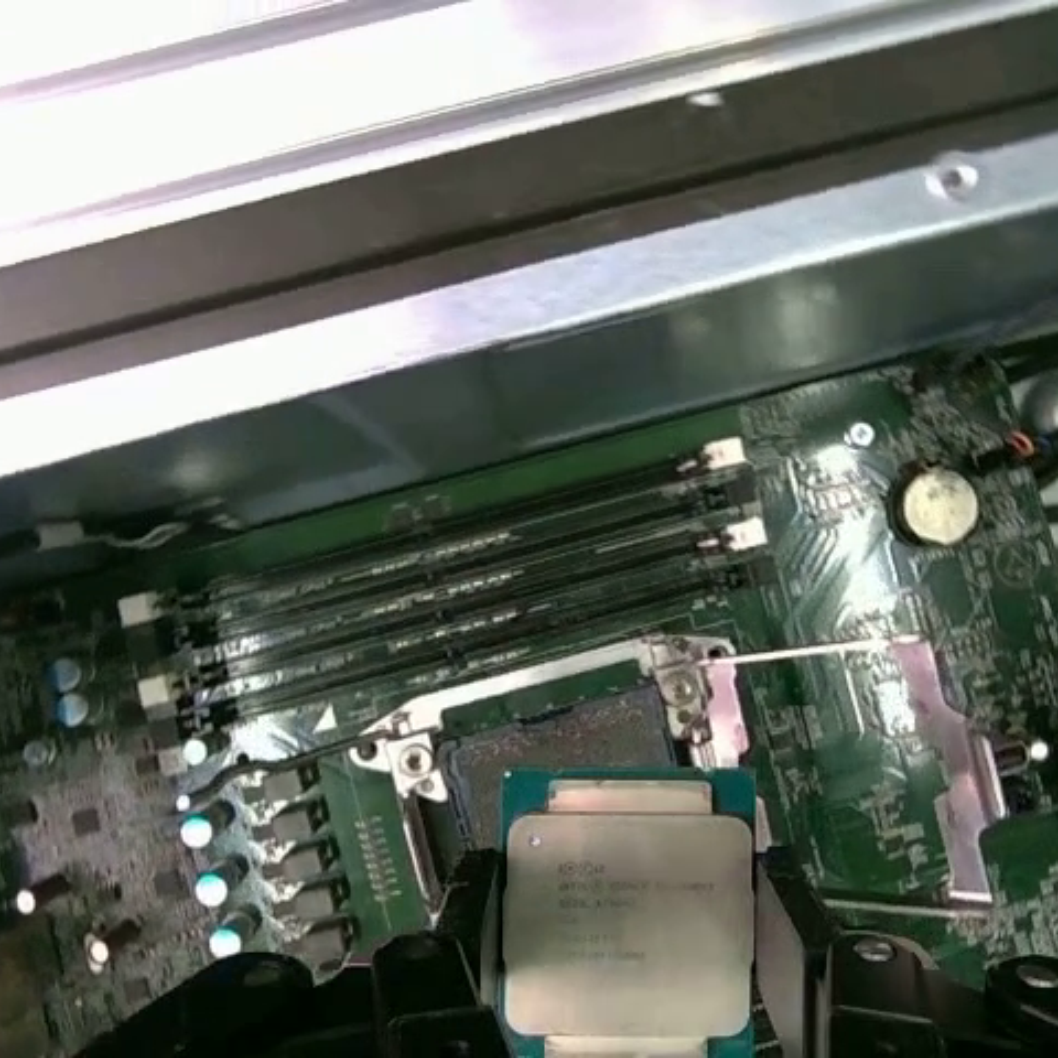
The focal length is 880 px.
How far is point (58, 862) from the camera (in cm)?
22.4
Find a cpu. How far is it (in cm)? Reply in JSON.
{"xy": [613, 904], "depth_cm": 14.9}
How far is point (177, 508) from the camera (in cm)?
19.8
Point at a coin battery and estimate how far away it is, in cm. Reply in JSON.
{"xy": [933, 503], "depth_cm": 22.7}
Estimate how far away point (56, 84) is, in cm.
25.3
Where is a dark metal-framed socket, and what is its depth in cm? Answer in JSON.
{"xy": [547, 748], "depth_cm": 22.5}
